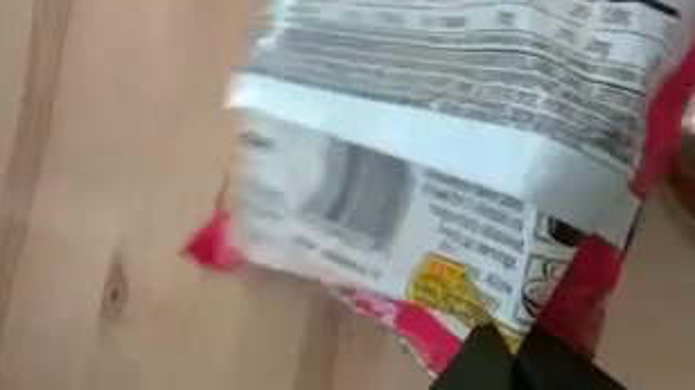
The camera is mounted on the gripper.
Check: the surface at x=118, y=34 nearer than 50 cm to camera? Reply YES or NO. YES.
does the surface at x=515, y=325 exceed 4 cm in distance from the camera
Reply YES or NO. YES.
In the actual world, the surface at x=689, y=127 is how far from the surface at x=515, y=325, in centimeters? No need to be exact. 10 cm.
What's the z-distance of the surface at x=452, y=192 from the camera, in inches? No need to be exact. 4 in.
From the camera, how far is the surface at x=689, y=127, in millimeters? 165 mm.
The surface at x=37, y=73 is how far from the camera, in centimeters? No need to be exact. 24 cm.
